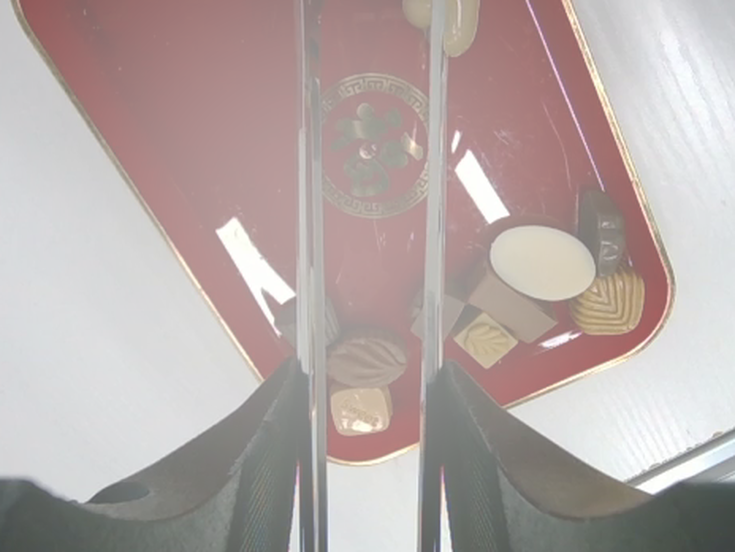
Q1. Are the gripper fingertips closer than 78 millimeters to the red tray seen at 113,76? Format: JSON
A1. {"answer": false}

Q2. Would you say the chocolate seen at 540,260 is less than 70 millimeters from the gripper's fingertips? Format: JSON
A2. {"answer": false}

